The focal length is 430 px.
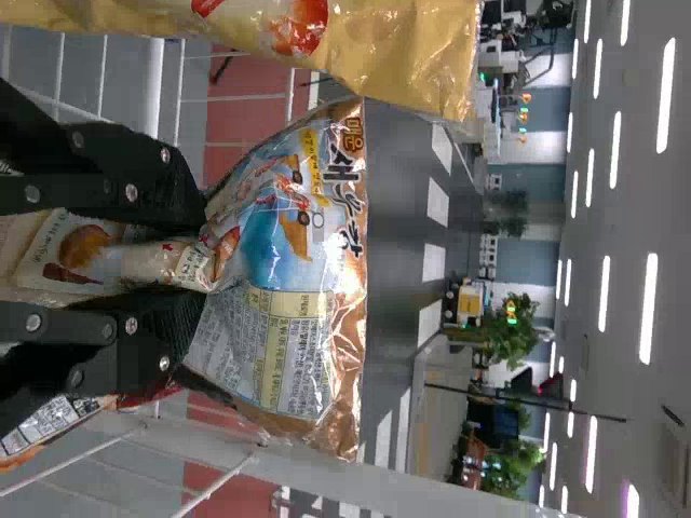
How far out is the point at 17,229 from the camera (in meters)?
0.148

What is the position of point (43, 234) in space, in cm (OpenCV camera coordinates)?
(-10.9, -0.8, 15.0)

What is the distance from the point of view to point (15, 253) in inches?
5.79

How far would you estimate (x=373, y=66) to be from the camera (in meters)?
0.187

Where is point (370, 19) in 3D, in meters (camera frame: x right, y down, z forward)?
(0.009, -0.099, 0.177)

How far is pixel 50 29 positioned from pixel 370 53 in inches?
5.29

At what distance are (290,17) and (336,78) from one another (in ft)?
0.103

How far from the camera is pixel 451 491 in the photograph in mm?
209

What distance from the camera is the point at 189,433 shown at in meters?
0.244

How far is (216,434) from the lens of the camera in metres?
0.241

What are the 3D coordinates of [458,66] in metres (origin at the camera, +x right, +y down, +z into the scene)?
(0.050, -0.088, 0.195)

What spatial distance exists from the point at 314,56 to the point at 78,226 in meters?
0.114

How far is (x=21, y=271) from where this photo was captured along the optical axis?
145 mm

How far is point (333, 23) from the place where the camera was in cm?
17.3

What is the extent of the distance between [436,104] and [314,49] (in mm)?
61

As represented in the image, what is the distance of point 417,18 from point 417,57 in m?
0.015

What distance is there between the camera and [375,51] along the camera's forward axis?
0.601ft

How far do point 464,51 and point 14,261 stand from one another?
0.200 meters
